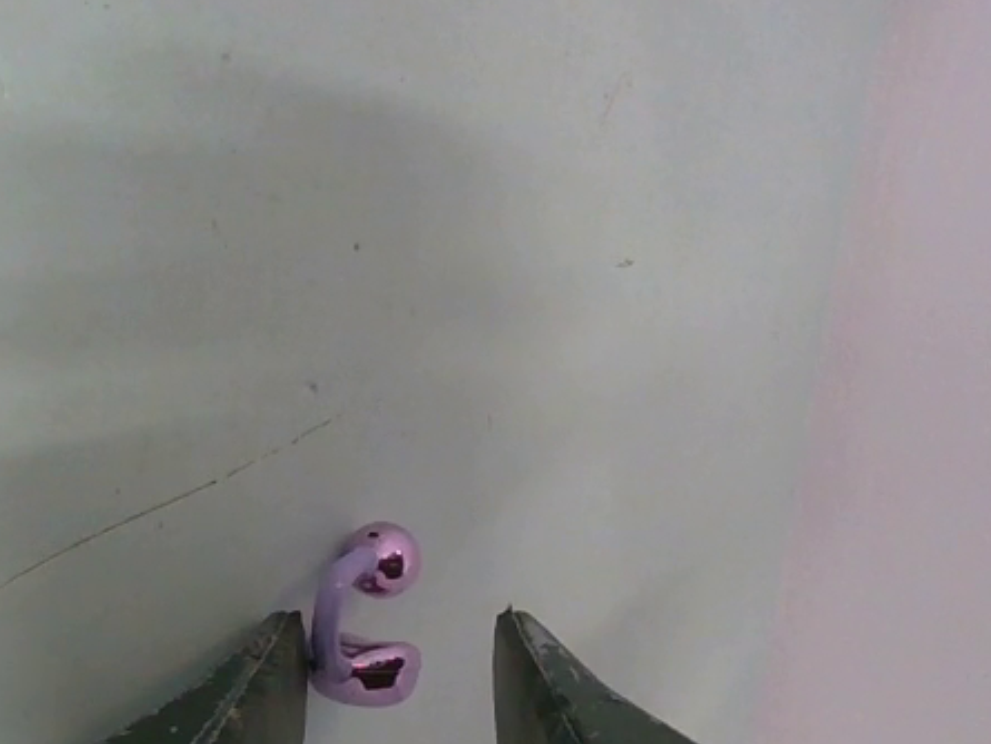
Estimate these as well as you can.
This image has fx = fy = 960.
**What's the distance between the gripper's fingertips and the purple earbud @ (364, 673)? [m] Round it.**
About 0.01 m.

